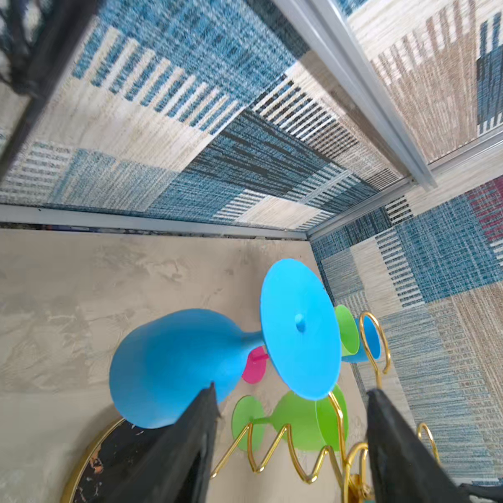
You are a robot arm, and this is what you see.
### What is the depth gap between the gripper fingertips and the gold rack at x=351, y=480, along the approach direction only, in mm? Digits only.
37

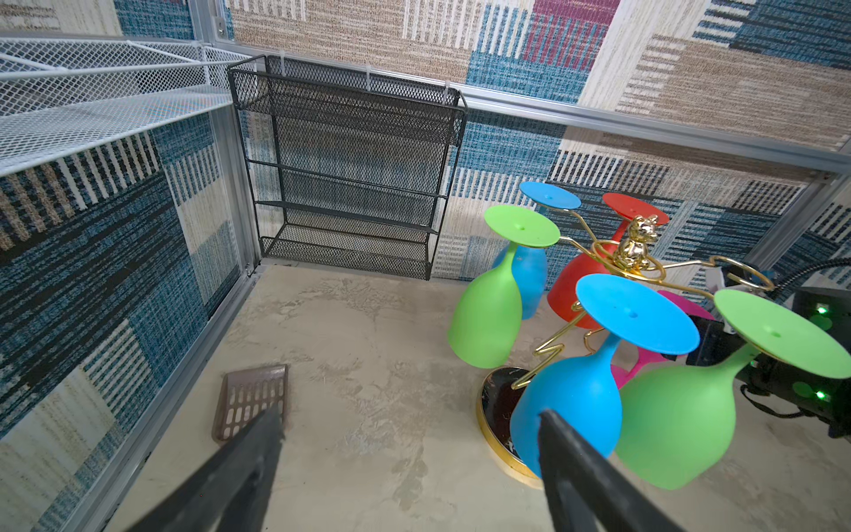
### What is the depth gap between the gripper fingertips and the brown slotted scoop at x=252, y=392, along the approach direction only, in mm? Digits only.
247

